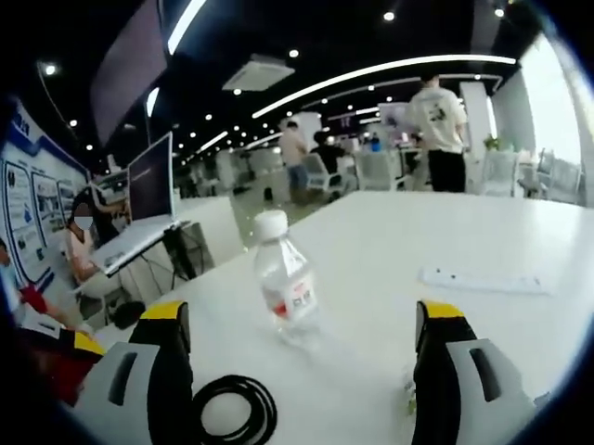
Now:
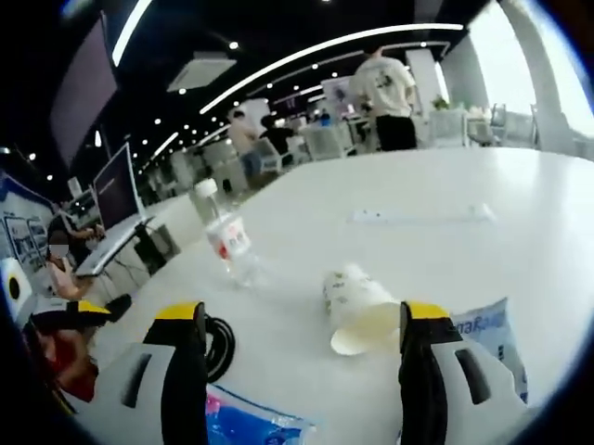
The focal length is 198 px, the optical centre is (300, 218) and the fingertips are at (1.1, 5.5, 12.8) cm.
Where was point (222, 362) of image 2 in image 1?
[258, 439]
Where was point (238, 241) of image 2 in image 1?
[303, 301]
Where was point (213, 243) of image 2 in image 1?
[267, 295]
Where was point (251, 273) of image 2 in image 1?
[305, 334]
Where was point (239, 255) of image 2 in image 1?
[301, 317]
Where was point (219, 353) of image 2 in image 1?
[255, 427]
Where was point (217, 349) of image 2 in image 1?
[253, 424]
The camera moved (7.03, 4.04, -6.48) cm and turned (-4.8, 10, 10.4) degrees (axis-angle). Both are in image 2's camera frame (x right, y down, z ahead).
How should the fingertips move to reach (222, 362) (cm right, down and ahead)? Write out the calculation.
Same point in image 1: (258, 439)
Lens distortion: too large to triangulate
Depth by eye: about 16.7 cm
Right of the camera: about -8.9 cm
Down from the camera: about 16.3 cm
From the fingertips = (right, down, depth) - fingertips = (-8.9, 16.3, 16.7) - (1.1, 5.5, 12.8) = (-10.0, 10.8, 3.9) cm
Between the fingers? no
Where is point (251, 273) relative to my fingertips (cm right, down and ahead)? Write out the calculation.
Same point in image 1: (305, 334)
Lens distortion: too large to triangulate
Depth by eye: about 30.3 cm
Right of the camera: about -8.0 cm
Down from the camera: about 8.9 cm
From the fingertips = (right, down, depth) - fingertips = (-8.0, 8.9, 30.3) - (1.1, 5.5, 12.8) = (-9.1, 3.4, 17.5) cm
Between the fingers? no
